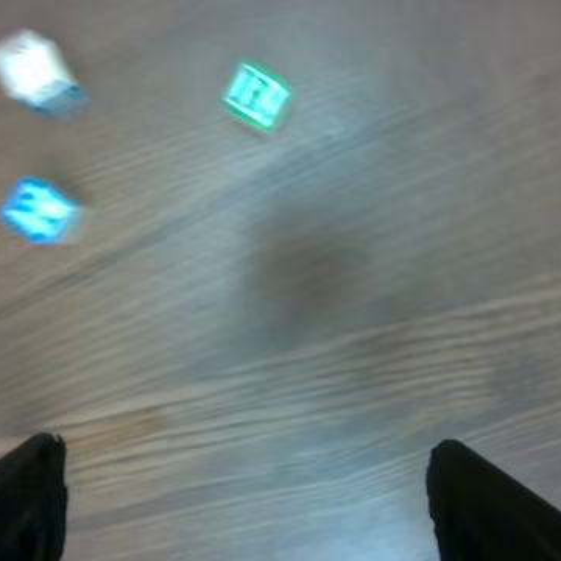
Operator: Quick one: the blue top cube located at (39, 212) wider than 2.9 centimeters? Return a boolean.
Robot: True
Operator: what sideways direction should the blue top cube located at (39, 212) move in to be centred in the image horizontally?
Robot: Right
